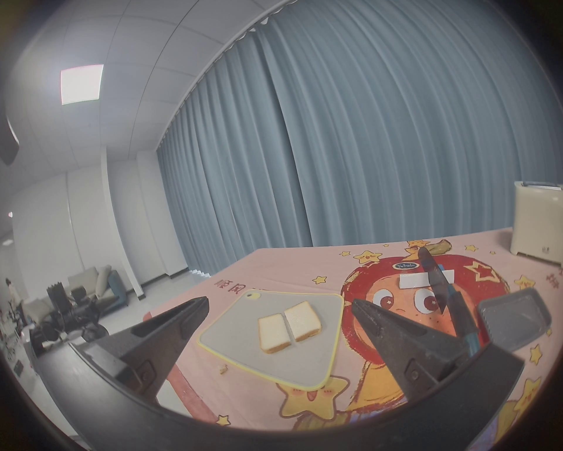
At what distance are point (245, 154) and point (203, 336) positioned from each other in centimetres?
134.6

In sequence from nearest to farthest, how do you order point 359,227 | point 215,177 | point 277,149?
point 359,227 < point 277,149 < point 215,177

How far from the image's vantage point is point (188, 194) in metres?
2.10

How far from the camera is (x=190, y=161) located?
6.065 feet

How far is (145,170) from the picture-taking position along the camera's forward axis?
2.46m

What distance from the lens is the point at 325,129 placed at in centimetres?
89.4

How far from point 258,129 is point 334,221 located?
95.3 centimetres

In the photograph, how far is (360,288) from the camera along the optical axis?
0.951ft

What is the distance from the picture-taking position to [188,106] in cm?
159.8

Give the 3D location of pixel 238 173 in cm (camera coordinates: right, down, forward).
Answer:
(-41.5, -50.1, 140.8)

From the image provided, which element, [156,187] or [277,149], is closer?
[277,149]

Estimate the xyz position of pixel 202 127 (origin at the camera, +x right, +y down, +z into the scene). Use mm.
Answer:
(-950, -1186, 1521)

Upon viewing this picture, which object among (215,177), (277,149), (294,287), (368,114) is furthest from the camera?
(215,177)

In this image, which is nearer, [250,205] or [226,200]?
[250,205]

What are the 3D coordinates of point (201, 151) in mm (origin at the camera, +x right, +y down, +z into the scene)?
(-980, -917, 1638)

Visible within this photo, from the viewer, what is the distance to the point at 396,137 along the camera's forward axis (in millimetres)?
668

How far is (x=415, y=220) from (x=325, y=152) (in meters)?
0.71

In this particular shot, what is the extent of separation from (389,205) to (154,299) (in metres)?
3.33

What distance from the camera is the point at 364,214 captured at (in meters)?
0.92

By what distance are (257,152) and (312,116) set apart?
54.6 centimetres

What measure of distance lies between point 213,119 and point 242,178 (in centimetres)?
82.4

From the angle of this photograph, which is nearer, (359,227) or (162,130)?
(359,227)

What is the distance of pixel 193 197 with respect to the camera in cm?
203.2
